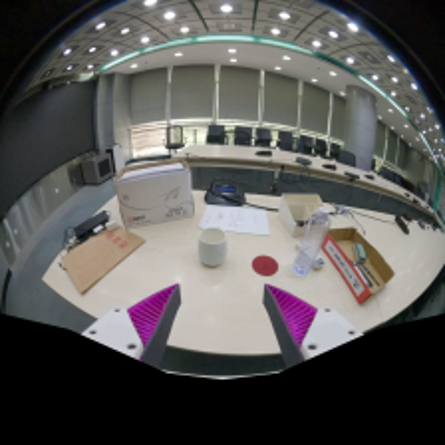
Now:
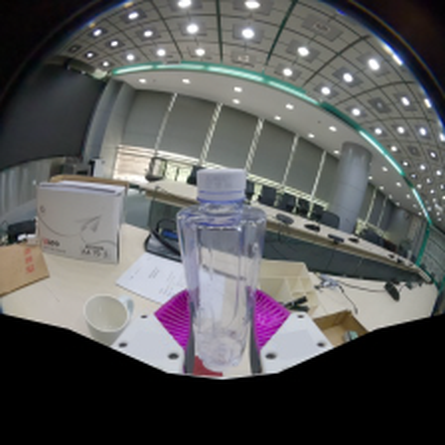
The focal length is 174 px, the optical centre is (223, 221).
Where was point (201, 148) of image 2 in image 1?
[211, 107]
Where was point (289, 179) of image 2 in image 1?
[302, 122]
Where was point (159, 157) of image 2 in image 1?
[173, 126]
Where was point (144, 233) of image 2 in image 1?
[201, 193]
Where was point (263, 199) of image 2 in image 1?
[281, 144]
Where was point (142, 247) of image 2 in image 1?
[204, 202]
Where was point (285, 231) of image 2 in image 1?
[305, 172]
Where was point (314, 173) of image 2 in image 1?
[326, 114]
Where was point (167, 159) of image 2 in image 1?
[182, 126]
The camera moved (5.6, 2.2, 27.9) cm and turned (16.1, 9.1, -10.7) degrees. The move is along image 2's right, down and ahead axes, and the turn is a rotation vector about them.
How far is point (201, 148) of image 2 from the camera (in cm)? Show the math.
Match in image 1: (211, 107)
Lens distortion: too large to triangulate
Depth ≈ 458.5 cm
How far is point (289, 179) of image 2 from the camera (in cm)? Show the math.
Match in image 1: (302, 122)
Lens distortion: too large to triangulate
Depth ≈ 518.0 cm
